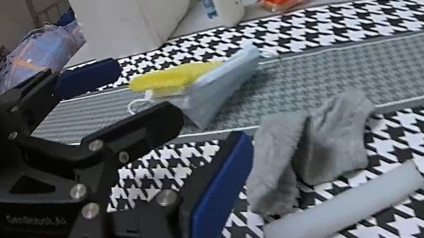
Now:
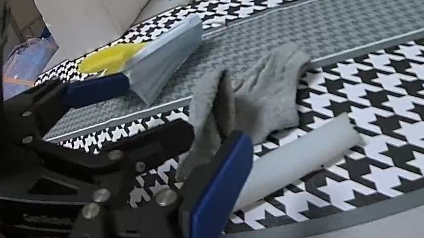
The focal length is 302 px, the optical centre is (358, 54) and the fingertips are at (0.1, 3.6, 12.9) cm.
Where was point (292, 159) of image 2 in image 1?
[365, 198]
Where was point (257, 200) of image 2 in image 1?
[332, 232]
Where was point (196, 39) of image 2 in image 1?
[252, 69]
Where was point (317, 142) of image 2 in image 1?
[387, 184]
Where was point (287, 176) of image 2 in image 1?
[360, 213]
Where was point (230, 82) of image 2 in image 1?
[310, 126]
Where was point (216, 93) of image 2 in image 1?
[301, 137]
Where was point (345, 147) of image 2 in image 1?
[412, 189]
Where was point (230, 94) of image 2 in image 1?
[310, 137]
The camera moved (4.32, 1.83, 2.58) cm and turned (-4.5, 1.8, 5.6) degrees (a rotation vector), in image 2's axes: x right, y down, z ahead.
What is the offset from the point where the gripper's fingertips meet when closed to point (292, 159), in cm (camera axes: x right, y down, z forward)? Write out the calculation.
In image 1: (365, 198)
Lens distortion: too large to triangulate
Depth ≈ 15.0 cm
Right of the camera ≈ -3.5 cm
Down from the camera ≈ 5.6 cm
Offset = (right, down, depth) - fingertips = (-3.5, 5.6, 15.0) - (0.1, 3.6, 12.9) = (-3.6, 2.0, 2.1) cm
Between the fingers? no
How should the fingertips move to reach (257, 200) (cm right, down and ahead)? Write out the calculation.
In image 1: (332, 232)
Lens distortion: too large to triangulate
Depth ≈ 14.4 cm
Right of the camera ≈ -5.5 cm
Down from the camera ≈ 8.0 cm
Offset = (right, down, depth) - fingertips = (-5.5, 8.0, 14.4) - (0.1, 3.6, 12.9) = (-5.6, 4.4, 1.5) cm
Between the fingers? no
